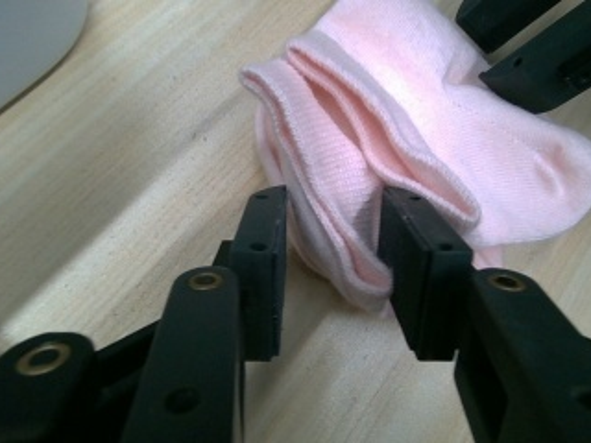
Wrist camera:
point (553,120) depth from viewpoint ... 15.3 cm
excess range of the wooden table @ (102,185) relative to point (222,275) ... 4.7 cm
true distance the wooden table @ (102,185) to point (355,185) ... 7.2 cm
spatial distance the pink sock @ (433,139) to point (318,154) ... 3.7 cm
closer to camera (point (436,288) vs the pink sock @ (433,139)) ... point (436,288)
